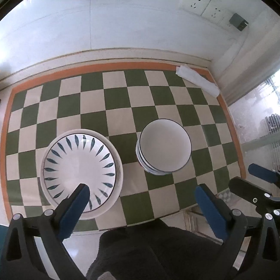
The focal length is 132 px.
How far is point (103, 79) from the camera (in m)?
0.385
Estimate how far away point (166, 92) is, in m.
0.420
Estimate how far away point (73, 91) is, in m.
0.353
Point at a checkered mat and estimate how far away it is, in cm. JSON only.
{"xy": [89, 97], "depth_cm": 36.0}
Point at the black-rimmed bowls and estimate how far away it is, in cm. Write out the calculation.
Location: (163, 146)
Edge pixels: (146, 124), (179, 169)
Size in the image = sqrt((179 - 146)^2 + (169 - 124)^2) = 56 px
Physical size: about 11.1 cm
Depth = focal length * physical size / size in the image = 132 * 11.1 / 56 = 26.2 cm
